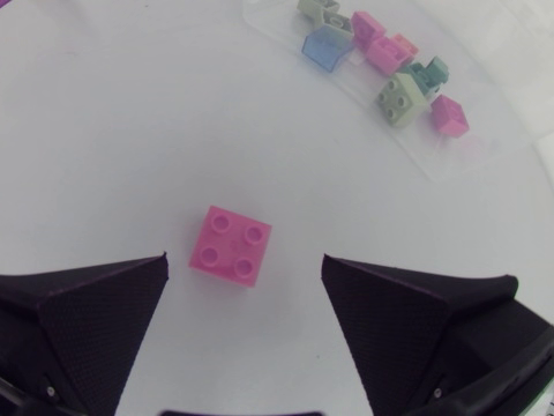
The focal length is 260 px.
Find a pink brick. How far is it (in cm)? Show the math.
Position in the image: (229, 252)
Edge pixels: (200, 236), (262, 256)
Apparent size = √((262 - 200)² + (256 - 236)²) = 65 px
Actual size ≈ 3.0 cm
Distance from the camera = focal length × actual size / apparent size = 260 × 3.0 / 65 = 12.0 cm
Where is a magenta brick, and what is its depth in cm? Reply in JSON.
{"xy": [369, 30], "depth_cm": 19.2}
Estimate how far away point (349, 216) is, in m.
0.15
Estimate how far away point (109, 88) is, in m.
0.16
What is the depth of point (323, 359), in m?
0.12
